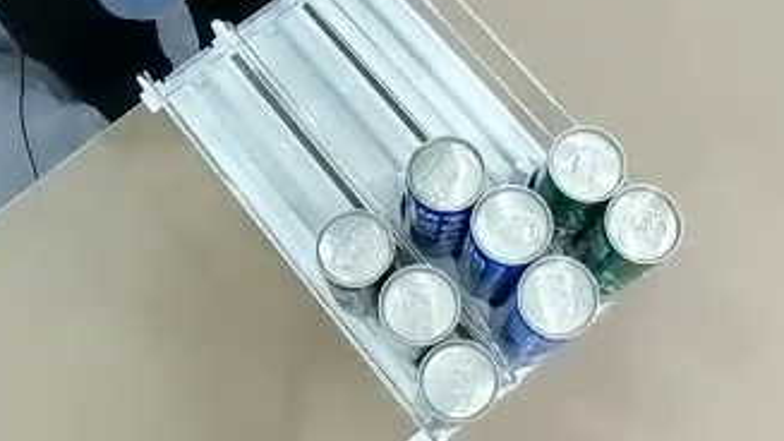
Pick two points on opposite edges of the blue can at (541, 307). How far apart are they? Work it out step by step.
Real size ≈ 4.5 cm
Endpoints: (519, 285), (570, 336)
Apparent size = √((570 - 519)² + (336 - 285)²) = 72 px
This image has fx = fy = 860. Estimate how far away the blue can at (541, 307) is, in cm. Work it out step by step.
Distance from the camera = focal length · real size / apparent size = 860 · 4.5 / 72 = 53.8 cm
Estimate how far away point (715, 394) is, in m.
0.614
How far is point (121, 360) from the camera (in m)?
0.674
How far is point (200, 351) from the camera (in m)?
0.669
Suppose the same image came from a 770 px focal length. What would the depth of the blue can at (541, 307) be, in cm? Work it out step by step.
Distance from the camera = focal length · real size / apparent size = 770 · 4.5 / 72 = 48.1 cm
